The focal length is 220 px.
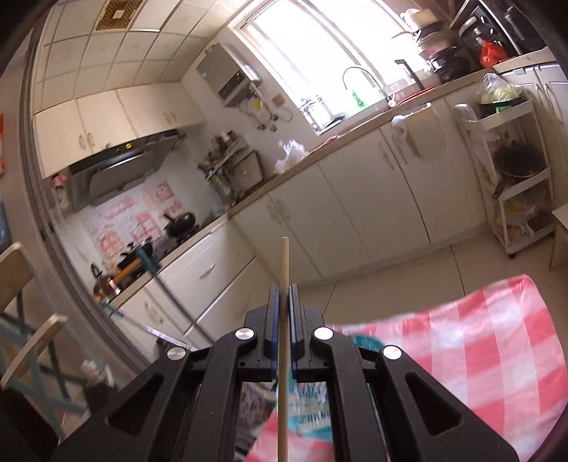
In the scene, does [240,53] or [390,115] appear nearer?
[390,115]

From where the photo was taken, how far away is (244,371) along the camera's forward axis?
0.063m

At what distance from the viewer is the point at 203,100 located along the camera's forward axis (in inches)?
66.46

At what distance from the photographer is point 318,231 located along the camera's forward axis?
127.6cm

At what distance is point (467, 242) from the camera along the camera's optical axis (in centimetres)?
87.7

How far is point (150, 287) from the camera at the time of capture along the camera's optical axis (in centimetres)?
93.1

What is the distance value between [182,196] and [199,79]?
1.181 meters

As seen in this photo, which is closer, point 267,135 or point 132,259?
point 132,259

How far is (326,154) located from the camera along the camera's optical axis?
3.347 feet

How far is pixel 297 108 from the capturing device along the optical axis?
1.446 metres

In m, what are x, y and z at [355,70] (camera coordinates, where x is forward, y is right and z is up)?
(1.149, 0.512, 1.190)

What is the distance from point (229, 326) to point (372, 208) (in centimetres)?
106.3

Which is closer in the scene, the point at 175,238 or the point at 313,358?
the point at 313,358

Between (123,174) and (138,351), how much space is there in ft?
4.073

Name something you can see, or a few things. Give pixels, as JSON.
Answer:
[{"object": "single pale wooden chopstick", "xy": [283, 270]}]

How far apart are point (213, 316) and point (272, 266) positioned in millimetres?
596

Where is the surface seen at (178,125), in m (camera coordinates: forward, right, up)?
(1.533, -0.905, 0.963)

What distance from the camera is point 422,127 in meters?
0.649
